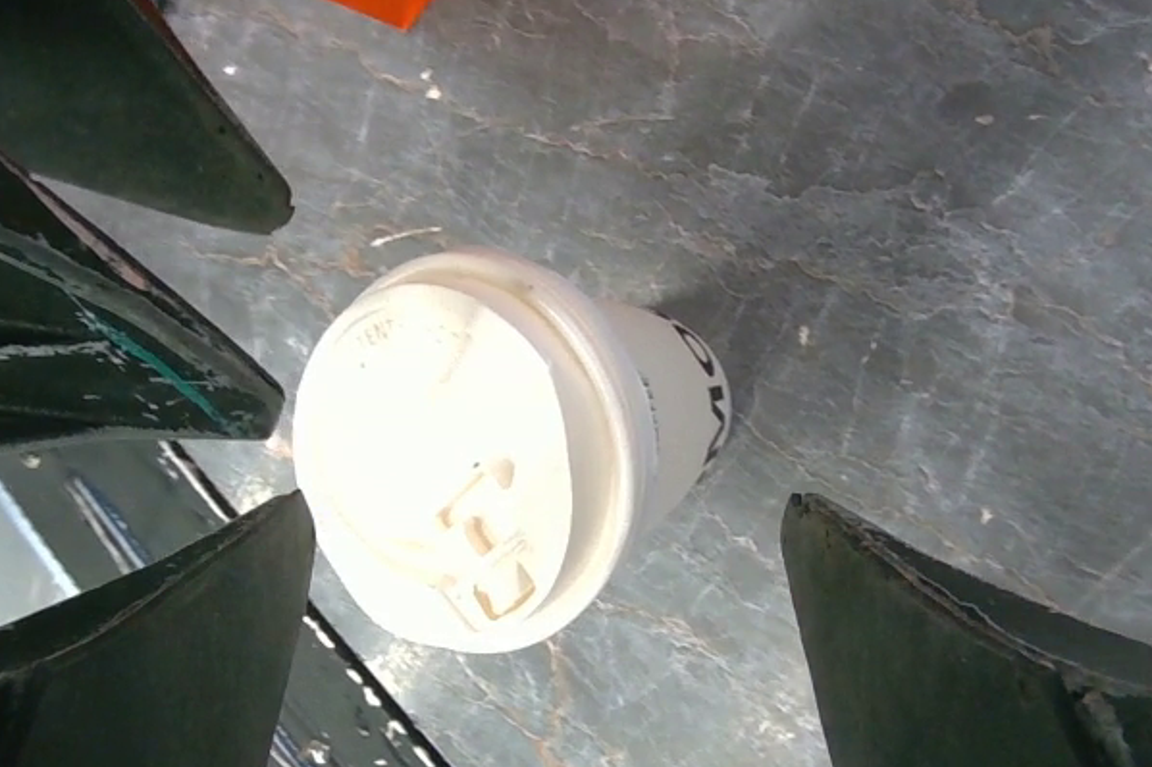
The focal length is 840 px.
Seen from the camera, the paper cup @ 509,419 lies at a depth of 165 mm.
The distance from the camera to the lid is 177 mm.
In the real scene, the lid @ 430,448 and the paper cup @ 509,419 are separated by 22 mm, point to point.
From the image, the width of the paper cup @ 509,419 is estimated at 80 mm.
